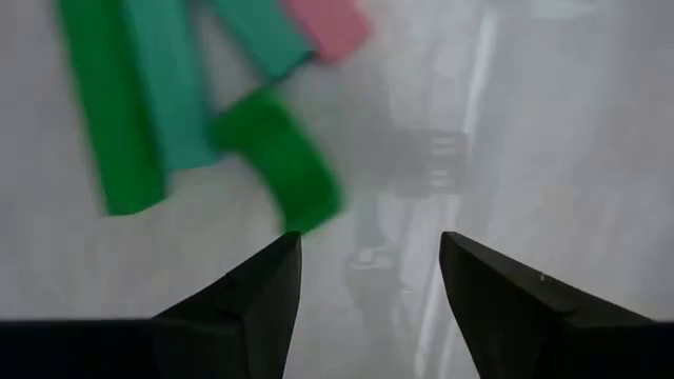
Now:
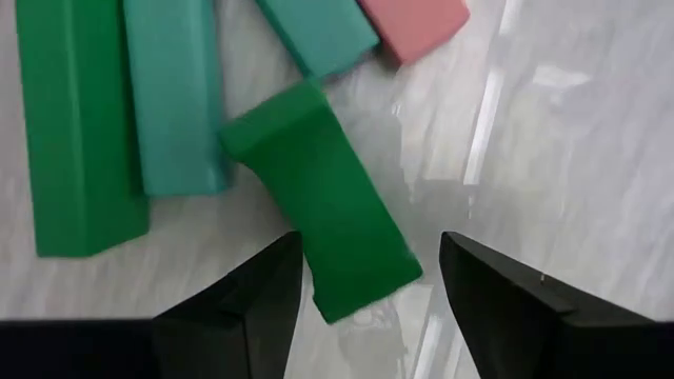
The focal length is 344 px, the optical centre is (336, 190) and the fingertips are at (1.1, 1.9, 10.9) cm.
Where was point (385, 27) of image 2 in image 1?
[316, 35]
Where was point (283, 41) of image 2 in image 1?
[245, 47]
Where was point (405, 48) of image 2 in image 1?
[333, 50]
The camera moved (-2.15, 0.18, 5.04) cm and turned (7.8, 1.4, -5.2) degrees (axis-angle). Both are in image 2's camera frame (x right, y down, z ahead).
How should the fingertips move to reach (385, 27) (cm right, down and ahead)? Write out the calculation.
Same point in image 1: (316, 35)
Lens distortion: small
Corrected for the turn = (316, 35) rotated by (-7.8, -1.4, 5.2) degrees = (320, 87)
Disparity in x = 320 - 385 = -65 px
Pixels from centre = 320 - 336 = -16 px
Depth = (focal length × move right - pixels from centre × move ahead) / disparity = (344 × (-2.15) - (-16) × 5.04) / (-65) = (-739.6 - (-80.64)) / (-65) = -658.96 / (-65) = 10.1 cm
Right of the camera = (x - centre x) × depth / focal length = (385 - 336) × 10.1 / 344 = 1.4 cm
Down from the camera = (y - centre y) × depth / focal length = (27 - 190) × 10.1 / 344 = -4.8 cm
Offset = (right, down, depth) - fingertips = (1.4, -4.8, 10.1) - (1.1, 1.9, 10.9) = (0.3, -6.7, -0.8) cm
Is that point where the fingertips would close? no
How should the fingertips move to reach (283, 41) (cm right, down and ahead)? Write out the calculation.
Same point in image 1: (245, 47)
Lens distortion: small
Corrected for the turn = (245, 47) rotated by (-7.8, -1.4, 5.2) degrees = (251, 91)
Disparity in y = 91 - 41 = 50 px
Pixels from centre = 91 - 190 = -99 px
Depth = (focal length × move down - pixels from centre × move ahead) / disparity = (344 × 0.18 - (-99) × 5.04) / 50 = (61.92 - (-498.96)) / 50 = 560.88 / 50 = 11.2 cm
Right of the camera = (x - centre x) × depth / focal length = (283 - 336) × 11.2 / 344 = -1.7 cm
Down from the camera = (y - centre y) × depth / focal length = (41 - 190) × 11.2 / 344 = -4.9 cm
Offset = (right, down, depth) - fingertips = (-1.7, -4.9, 11.2) - (1.1, 1.9, 10.9) = (-2.8, -6.8, 0.3) cm
Is that point where the fingertips would close? no
